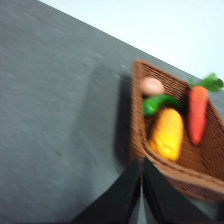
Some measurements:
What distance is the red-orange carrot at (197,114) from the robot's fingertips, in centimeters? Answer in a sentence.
The Euclidean distance from the gripper fingertips to the red-orange carrot at (197,114) is 32.3 cm.
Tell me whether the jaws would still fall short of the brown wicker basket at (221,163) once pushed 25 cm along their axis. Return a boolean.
False
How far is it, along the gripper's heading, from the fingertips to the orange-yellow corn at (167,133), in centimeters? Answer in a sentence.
The forward offset of the orange-yellow corn at (167,133) from the gripper's fingertips along the tool axis is 16.0 cm.
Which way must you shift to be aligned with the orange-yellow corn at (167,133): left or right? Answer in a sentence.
For alignment with the orange-yellow corn at (167,133), the direction of travel is right.
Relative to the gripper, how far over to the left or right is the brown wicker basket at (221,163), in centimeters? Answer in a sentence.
The left-right offset of the brown wicker basket at (221,163) with respect to the end effector is 12.9 cm right.
